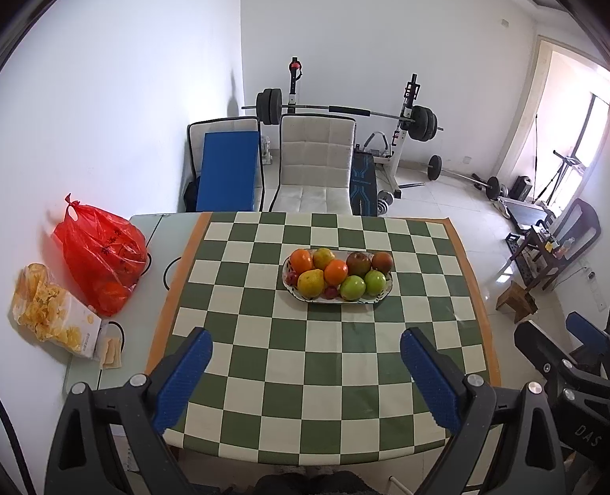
**Question:** I'd like the distance from the camera to the spot at pixel 380,236. Report lengths in inches.
**Answer:** Estimated at 28.2 inches.

**Question:** Along the viewing direction, how far away is the spot at pixel 376,462, in inches?
**Answer:** It's 12.9 inches away.

**Question:** Can you tell if the spot at pixel 215,174 is more than 20 inches away from the camera?
**Answer:** Yes

**Question:** Can you measure the spot at pixel 380,236 to the spot at pixel 338,420, in inches?
**Answer:** Roughly 20.7 inches.

**Question:** Estimate the distance from the camera to the spot at pixel 317,174. Report lengths in inches.
**Answer:** That's 52.1 inches.

**Question:** From the viewpoint of this shot, is the spot at pixel 110,232 under 14 inches away?
**Answer:** No

